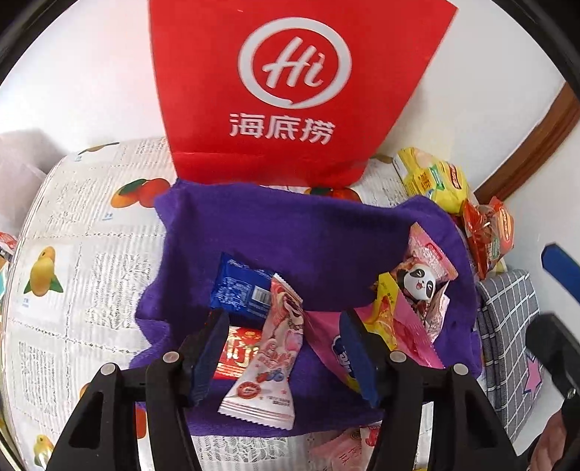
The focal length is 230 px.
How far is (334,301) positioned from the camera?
207mm

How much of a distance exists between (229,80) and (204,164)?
104mm

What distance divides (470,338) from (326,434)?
189mm

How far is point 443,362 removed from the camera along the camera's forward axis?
7.42 inches

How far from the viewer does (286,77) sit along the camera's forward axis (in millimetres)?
147

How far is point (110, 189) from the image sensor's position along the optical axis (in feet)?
0.740

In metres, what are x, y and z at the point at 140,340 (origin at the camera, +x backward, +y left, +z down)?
(-0.153, 0.132, 0.090)

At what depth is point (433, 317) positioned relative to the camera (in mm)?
181

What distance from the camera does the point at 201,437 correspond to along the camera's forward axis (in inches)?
4.79

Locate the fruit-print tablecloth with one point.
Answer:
(83,256)

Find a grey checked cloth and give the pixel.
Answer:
(507, 322)

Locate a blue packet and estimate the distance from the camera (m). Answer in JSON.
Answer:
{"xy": [243, 289], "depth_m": 0.180}

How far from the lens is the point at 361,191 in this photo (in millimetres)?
306

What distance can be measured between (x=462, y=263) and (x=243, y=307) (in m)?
0.264

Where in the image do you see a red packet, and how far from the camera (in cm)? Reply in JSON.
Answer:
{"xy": [235, 353], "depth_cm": 15.1}

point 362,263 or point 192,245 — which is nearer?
point 192,245

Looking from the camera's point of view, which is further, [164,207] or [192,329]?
[164,207]

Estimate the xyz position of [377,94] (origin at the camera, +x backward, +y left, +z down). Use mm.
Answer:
(-162, -77, -125)

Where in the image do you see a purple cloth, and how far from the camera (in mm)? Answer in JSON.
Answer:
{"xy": [288, 233], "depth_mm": 228}

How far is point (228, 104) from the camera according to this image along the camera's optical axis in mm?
165

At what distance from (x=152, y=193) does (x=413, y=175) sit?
1.202 ft

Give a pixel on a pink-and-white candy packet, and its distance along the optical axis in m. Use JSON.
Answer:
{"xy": [266, 353], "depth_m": 0.127}

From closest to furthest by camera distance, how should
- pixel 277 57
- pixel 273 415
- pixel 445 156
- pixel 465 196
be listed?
pixel 273 415 → pixel 277 57 → pixel 465 196 → pixel 445 156
